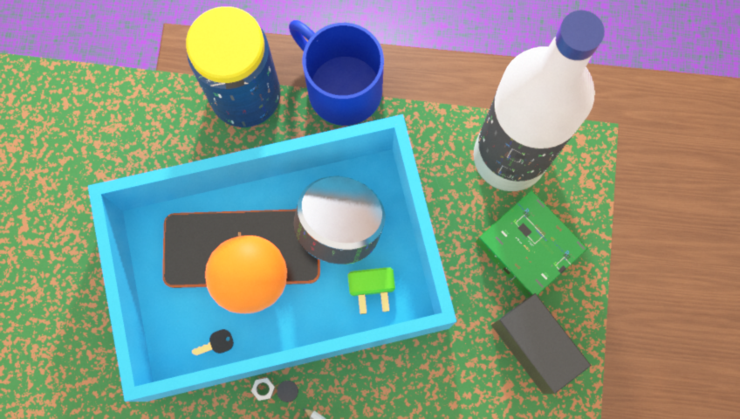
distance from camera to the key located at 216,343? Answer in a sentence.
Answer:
The key located at 216,343 sits about 828 millimetres away.
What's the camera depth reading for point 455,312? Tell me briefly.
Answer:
Somewhere near 841 millimetres.
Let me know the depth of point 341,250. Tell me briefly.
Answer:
792 millimetres or so.
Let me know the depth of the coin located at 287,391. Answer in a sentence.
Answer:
That's 822 millimetres.
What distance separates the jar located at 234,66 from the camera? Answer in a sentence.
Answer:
It's about 752 millimetres away.
